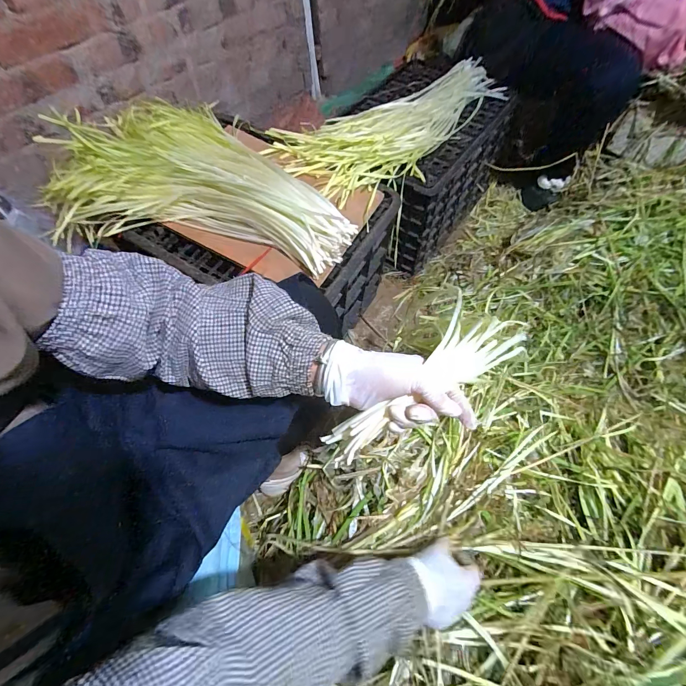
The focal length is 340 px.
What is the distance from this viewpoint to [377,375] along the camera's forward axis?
314 millimetres

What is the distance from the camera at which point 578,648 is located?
0.406 m

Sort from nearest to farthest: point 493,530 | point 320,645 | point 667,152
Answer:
point 320,645 → point 493,530 → point 667,152

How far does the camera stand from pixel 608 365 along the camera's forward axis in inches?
29.57

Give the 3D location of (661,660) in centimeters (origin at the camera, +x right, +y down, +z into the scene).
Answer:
(35.9, 35.7, 37.9)

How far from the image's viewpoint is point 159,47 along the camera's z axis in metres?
0.831

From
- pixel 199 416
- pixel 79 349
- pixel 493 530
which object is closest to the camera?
pixel 79 349

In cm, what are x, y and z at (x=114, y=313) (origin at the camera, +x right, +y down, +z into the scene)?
(-19.0, -2.5, 28.0)

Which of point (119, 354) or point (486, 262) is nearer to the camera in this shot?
point (119, 354)

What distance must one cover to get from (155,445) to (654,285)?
0.997m

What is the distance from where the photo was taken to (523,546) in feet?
1.500

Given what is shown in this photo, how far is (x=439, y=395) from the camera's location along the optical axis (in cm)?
31.9

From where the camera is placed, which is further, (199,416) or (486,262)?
(486,262)

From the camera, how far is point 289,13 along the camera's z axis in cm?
106.7

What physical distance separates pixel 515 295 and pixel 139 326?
0.826 meters

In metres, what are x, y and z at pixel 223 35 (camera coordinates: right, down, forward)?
(-0.335, -0.864, 0.945)

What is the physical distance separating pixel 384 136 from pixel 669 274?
699 mm

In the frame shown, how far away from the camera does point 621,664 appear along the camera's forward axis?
0.386 m

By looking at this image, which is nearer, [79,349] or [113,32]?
[79,349]

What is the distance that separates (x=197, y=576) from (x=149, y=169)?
631 mm

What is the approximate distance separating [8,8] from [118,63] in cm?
20.0

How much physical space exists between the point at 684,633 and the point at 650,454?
262 mm

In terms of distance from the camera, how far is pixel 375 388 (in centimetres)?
31.9
